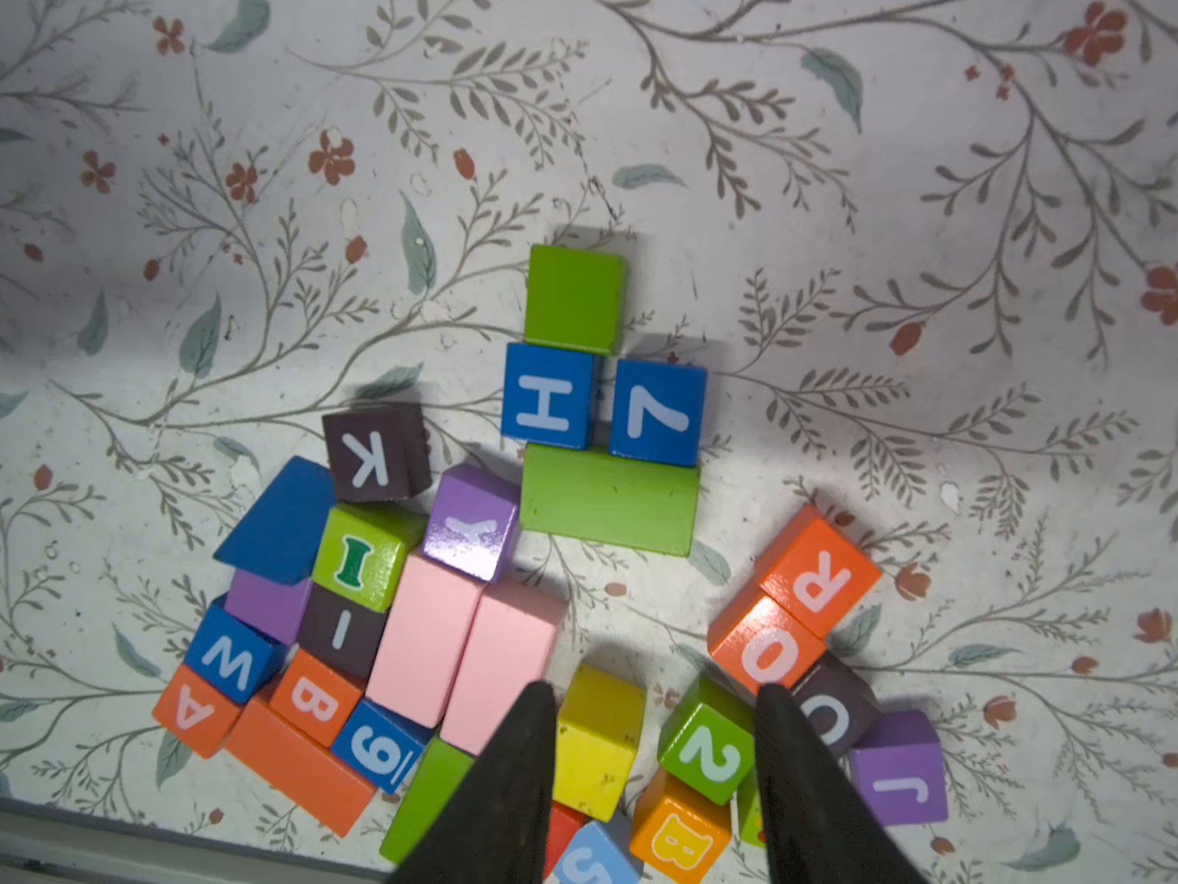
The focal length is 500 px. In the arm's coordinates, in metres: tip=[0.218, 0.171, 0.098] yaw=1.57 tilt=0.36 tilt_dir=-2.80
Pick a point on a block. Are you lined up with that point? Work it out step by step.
Block: at (194, 712)
Going straight down, the gripper lands at: (686, 551)
Error right in the image ≈ -0.195 m
Error up in the image ≈ -0.067 m
Image right, in the arm's axes = (cos(yaw), sin(yaw)) = (cos(1.57), sin(1.57)) = (0.001, 1.000)
Image up, in the arm's axes = (-sin(yaw), cos(yaw)) = (-1.000, 0.001)
Move = error right × image right + error up × image up = -0.195 × (0.001, 1.000) + (-0.067) × (-1.000, 0.001) = (0.067, -0.195) m
New position = tip + move = (0.218, 0.171) + (0.067, -0.195) = (0.285, -0.024) m
Distance to move = √(0.067² + (-0.195)²) = 0.206 m
Lined up (within 0.02 m)? 0.206 ≥ 0.02, so no
